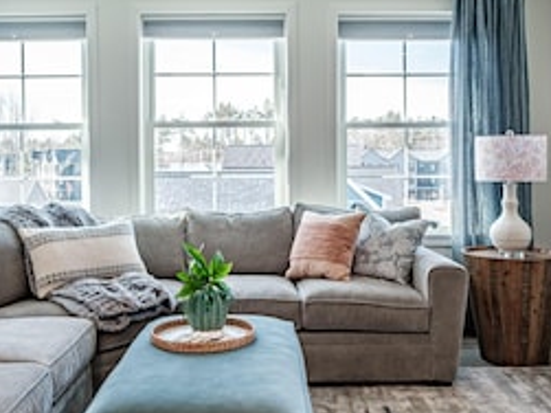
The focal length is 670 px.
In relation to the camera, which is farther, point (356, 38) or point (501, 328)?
point (356, 38)

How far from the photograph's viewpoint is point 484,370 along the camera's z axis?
3.85 m

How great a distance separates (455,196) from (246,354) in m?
2.55

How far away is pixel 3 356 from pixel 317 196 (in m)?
2.64

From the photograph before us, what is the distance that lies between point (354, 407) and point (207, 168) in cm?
204

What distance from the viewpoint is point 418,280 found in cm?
373

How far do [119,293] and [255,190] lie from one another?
65.3 inches

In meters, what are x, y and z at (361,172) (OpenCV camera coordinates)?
(0.58, -0.25, 4.71)

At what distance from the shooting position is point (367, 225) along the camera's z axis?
13.3 feet

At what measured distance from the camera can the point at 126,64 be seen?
14.7ft

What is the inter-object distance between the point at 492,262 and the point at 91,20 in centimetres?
299

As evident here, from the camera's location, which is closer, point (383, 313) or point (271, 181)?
point (383, 313)

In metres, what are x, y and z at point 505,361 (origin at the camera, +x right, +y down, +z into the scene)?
(1.28, 0.85, 3.91)

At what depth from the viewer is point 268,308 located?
139 inches

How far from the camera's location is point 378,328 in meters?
3.53

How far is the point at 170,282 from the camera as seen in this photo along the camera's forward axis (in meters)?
3.89

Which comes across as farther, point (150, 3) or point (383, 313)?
point (150, 3)

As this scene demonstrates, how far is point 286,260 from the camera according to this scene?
162 inches

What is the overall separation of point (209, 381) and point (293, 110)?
274cm

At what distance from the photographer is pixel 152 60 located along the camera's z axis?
4.58 metres

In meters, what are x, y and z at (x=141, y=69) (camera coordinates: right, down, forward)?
(-0.92, -0.95, 4.52)
